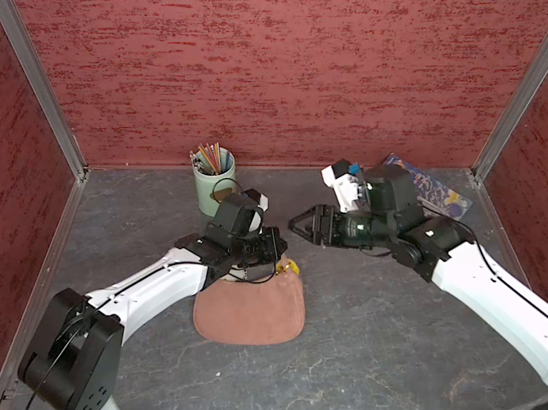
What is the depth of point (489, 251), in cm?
106.4
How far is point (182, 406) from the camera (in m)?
0.82
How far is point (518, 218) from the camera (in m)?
1.10
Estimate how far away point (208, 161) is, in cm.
107.7
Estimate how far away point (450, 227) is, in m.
0.56
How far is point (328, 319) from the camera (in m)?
0.94
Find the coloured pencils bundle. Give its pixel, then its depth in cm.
(213, 158), 106.0 cm
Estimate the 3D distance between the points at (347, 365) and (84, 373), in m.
0.58
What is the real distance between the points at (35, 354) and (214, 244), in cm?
29.1
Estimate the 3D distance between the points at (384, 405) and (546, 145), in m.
0.71
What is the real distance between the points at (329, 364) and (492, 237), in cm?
57.3
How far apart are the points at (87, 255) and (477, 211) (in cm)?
103.6
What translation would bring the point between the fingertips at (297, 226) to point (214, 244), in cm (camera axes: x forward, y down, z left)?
-8.3, 2.5, 14.2
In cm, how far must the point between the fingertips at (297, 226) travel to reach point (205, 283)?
21.0
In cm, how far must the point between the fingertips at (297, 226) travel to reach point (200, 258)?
21.1
